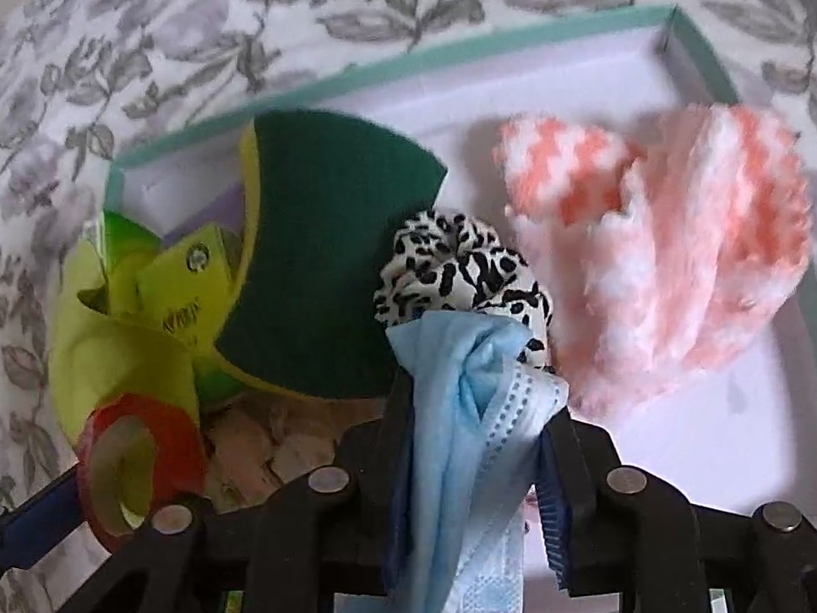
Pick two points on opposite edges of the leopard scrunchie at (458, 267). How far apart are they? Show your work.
Real span ~ 5.1 cm
Opposite edges: (387, 261), (551, 304)
Apparent span = sqrt((551 - 387)**2 + (304 - 261)**2) = 170 px
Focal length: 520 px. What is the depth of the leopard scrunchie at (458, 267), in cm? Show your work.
Depth = focal length * real span / apparent span = 520 * 5.1 / 170 = 15.6 cm
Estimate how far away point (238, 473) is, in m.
0.17
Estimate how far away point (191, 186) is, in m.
0.24
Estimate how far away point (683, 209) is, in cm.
15.6
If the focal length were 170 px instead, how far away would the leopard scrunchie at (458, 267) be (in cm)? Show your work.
Depth = focal length * real span / apparent span = 170 * 5.1 / 170 = 5.1 cm
